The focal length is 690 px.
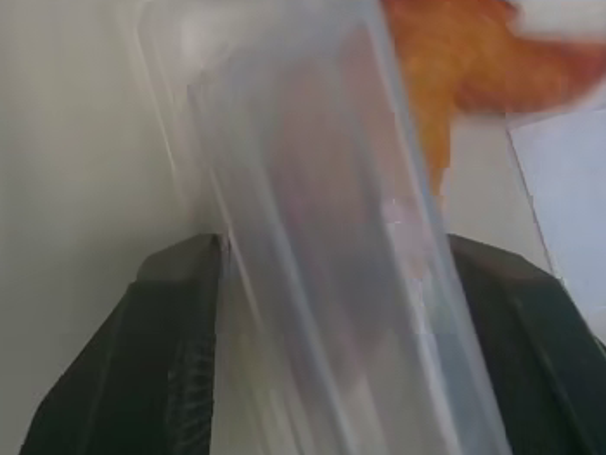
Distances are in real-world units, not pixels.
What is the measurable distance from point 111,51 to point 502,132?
0.247ft

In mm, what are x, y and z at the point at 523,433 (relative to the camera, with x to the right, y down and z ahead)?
(23, 21, 71)

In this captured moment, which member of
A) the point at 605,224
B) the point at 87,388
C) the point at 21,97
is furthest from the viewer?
the point at 605,224

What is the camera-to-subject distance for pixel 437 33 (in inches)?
4.26

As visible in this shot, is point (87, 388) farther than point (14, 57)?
No

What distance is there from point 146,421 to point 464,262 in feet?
0.14

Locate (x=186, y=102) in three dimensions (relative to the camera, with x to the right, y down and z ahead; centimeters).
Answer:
(-1.9, -2.0, 10.9)

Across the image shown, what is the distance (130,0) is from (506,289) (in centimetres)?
7.4

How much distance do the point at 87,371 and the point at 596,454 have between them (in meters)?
0.05

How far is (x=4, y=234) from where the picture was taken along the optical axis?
0.10 meters

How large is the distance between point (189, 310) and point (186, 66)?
0.166ft

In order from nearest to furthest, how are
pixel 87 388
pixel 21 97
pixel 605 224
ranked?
pixel 87 388 < pixel 21 97 < pixel 605 224

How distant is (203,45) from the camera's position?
114 mm

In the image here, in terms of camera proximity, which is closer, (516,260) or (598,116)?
(516,260)

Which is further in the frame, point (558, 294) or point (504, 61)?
point (504, 61)

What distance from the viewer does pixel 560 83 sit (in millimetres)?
126

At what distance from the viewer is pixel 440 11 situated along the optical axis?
10.9 centimetres

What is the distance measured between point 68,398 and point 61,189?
0.04m

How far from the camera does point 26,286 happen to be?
9.6 cm

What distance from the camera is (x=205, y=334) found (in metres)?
0.08

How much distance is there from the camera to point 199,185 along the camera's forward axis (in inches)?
4.23

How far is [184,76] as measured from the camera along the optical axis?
111 millimetres

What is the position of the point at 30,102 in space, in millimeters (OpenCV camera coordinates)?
(-41, -19, 100)
